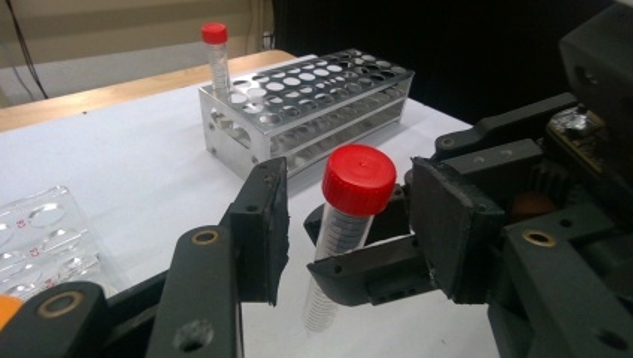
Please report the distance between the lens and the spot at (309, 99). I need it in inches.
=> 12.6 in.
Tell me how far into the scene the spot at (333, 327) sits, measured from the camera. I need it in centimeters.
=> 22.2 cm from the camera.
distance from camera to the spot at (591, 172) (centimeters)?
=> It's about 10.0 cm away.
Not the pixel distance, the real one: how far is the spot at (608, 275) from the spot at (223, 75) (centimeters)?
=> approx 29.9 cm
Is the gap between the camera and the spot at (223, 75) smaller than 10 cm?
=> No
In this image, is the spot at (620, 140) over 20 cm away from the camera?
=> No
